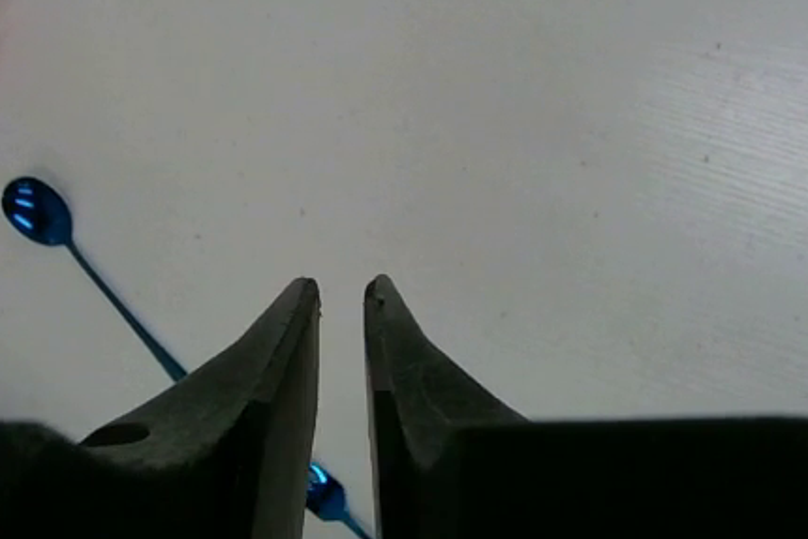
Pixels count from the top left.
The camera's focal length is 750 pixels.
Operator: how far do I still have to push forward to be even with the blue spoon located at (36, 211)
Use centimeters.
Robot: About 22.4 cm.
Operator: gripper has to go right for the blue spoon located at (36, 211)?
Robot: No.
